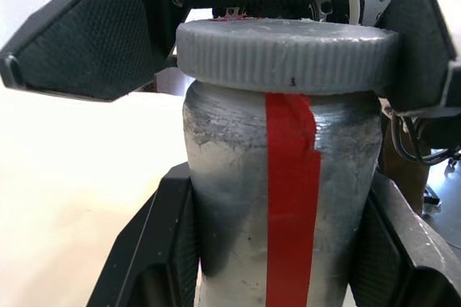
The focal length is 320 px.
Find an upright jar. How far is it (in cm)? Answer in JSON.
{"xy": [282, 229], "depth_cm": 6.4}
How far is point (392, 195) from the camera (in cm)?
7.1
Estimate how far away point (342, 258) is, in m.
0.071
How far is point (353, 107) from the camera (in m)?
0.060
